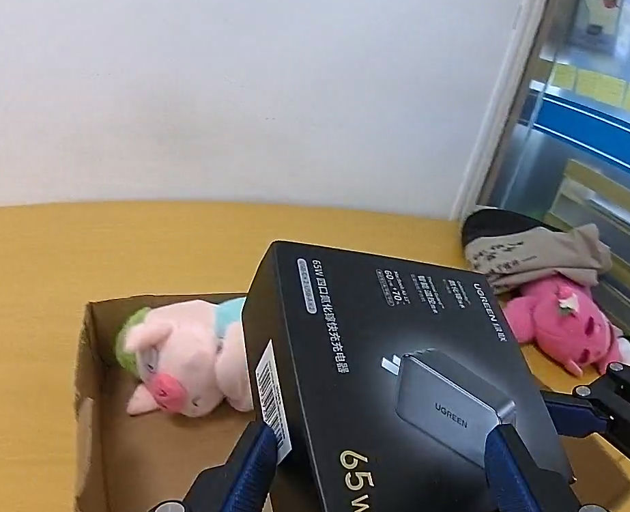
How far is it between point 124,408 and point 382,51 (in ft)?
2.753

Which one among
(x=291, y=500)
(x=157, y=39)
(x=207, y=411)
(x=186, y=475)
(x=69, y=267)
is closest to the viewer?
(x=291, y=500)

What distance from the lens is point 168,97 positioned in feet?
2.417

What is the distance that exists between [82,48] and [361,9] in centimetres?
55.7

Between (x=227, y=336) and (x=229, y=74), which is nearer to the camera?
(x=227, y=336)

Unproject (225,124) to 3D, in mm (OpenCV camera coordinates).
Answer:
(-186, -268, 811)

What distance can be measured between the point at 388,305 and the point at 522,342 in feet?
1.906

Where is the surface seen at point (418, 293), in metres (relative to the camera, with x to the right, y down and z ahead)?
(0.036, 0.013, 0.142)

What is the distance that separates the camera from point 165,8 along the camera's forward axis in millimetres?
644

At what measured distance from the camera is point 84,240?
24.85 inches

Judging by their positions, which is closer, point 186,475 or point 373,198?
point 186,475

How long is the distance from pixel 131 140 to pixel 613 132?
3.531 ft

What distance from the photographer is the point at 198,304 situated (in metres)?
0.371

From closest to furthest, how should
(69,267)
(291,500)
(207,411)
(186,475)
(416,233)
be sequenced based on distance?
(291,500) < (186,475) < (207,411) < (69,267) < (416,233)

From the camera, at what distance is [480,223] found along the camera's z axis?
0.940 meters

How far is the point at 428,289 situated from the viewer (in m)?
0.145

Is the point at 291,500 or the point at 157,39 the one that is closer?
the point at 291,500

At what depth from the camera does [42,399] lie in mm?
338

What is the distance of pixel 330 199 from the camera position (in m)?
0.996

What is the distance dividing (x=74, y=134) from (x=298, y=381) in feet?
2.611

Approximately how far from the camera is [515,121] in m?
1.040

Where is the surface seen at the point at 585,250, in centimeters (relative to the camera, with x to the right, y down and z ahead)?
(48.8, -2.6, 64.9)

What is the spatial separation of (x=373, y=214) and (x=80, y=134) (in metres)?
0.703
